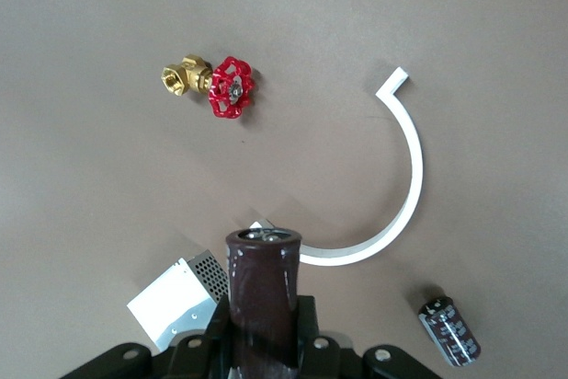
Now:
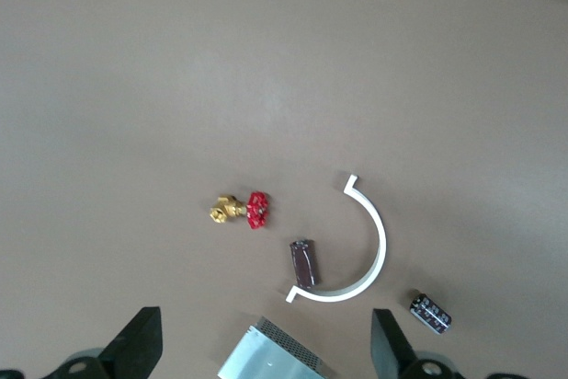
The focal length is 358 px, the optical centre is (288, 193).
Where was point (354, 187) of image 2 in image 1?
[396, 94]
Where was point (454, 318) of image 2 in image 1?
[485, 352]
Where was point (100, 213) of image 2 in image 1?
[36, 46]
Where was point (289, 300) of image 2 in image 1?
hidden
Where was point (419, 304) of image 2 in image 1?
[437, 311]
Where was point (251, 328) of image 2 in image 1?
[180, 262]
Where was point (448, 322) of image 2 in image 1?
[475, 354]
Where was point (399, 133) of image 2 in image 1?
[510, 16]
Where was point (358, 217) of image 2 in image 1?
[388, 146]
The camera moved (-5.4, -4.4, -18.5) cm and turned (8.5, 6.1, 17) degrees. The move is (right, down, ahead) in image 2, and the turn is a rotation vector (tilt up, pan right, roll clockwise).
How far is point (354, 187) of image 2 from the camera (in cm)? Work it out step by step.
Same point in image 1: (396, 94)
Lens distortion: small
Without the rotation = (396, 94) rotated by (-8.5, -6.1, -17) degrees = (329, 130)
Disparity in y = 130 − 187 = -57 px
Pixels from centre = 130 − 193 = -63 px
Depth = (focal length × move down − pixels from centre × move ahead) / disparity = (358 × (-4.4) − (-63) × (-18.5)) / (-57) = (-1575.2 − 1165.5) / (-57) = -2740.7 / (-57) = 48.1 cm
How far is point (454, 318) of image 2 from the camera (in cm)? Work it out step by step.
Same point in image 1: (485, 352)
Lens distortion: small
Without the rotation = (485, 352) rotated by (-8.5, -6.1, -17) degrees = (494, 346)
Disparity in x = 494 − 454 = 40 px
Pixels from centre = 494 − 288 = 206 px
Depth = (focal length × move right − pixels from centre × move ahead) / disparity = (358 × (-5.4) − 206 × (-18.5)) / 40 = (-1933.2 − (-3811)) / 40 = 1877.8 / 40 = 46.9 cm
